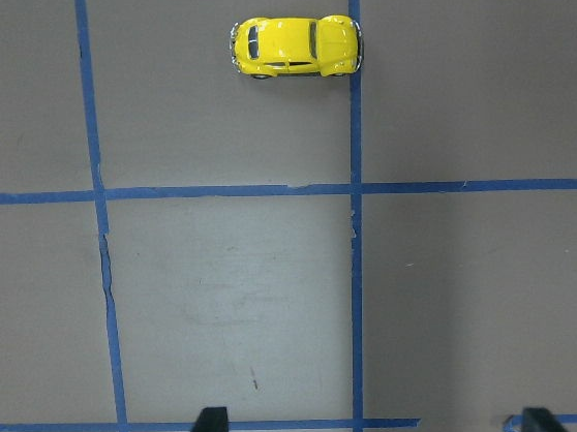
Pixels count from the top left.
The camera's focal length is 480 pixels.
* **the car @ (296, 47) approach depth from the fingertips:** 26.0 cm.
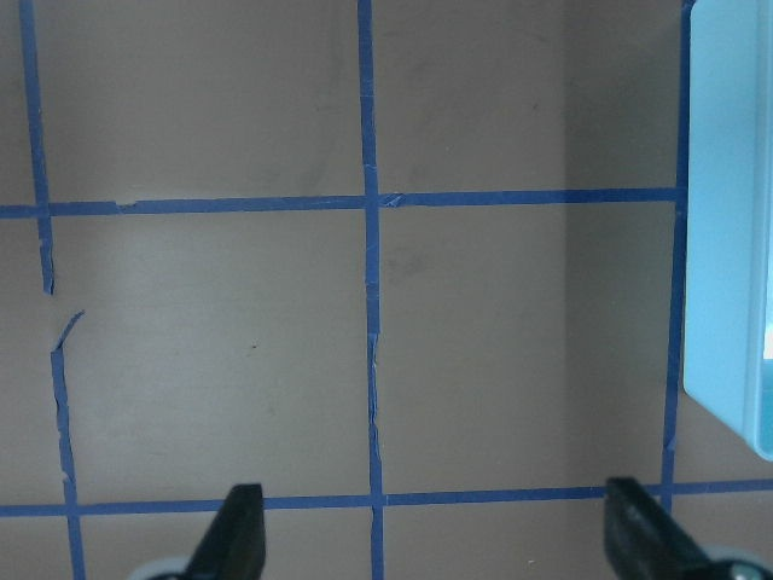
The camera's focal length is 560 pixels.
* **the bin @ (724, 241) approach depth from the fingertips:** 22.7 cm.
